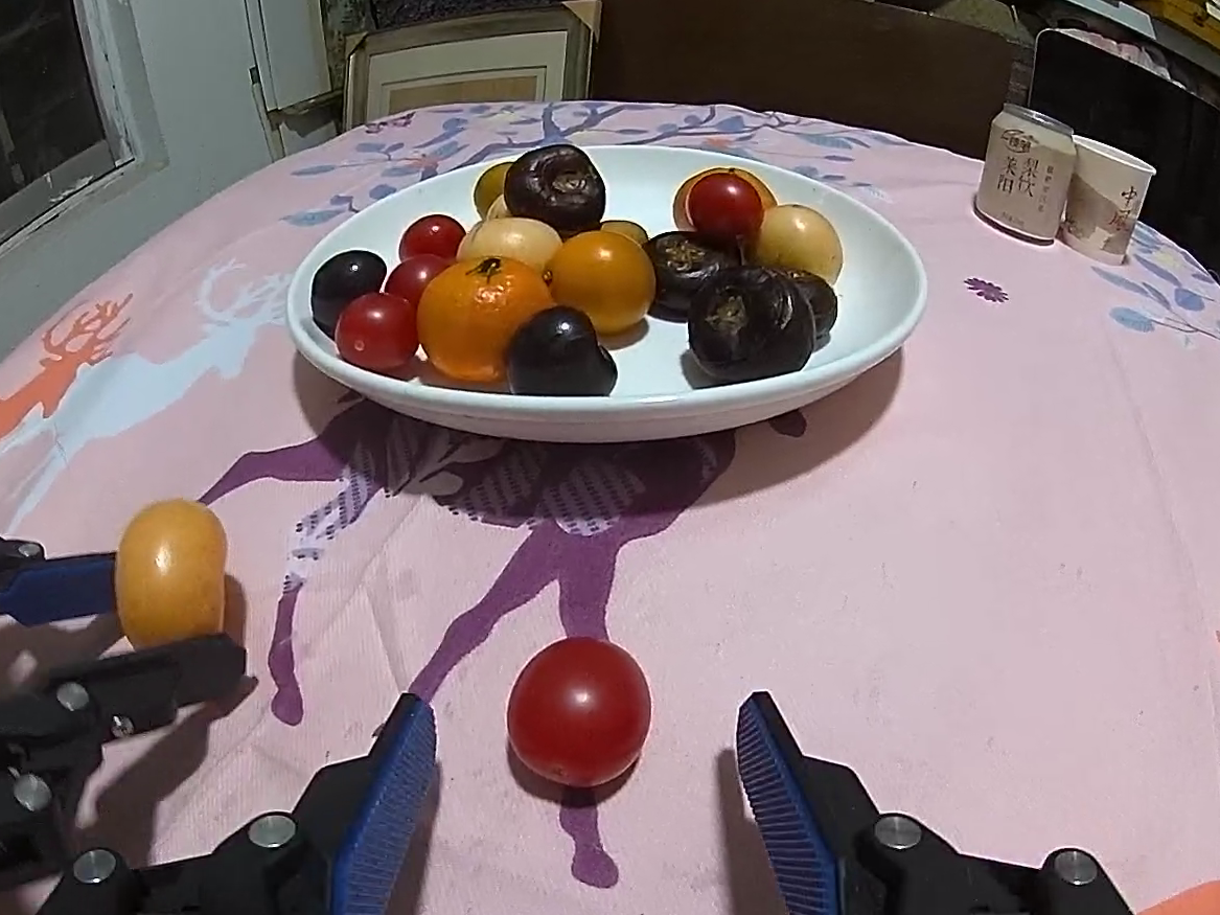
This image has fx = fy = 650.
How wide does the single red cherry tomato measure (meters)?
0.029 m

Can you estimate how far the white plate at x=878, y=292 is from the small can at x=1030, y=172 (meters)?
0.243 m

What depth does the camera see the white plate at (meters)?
0.223 m

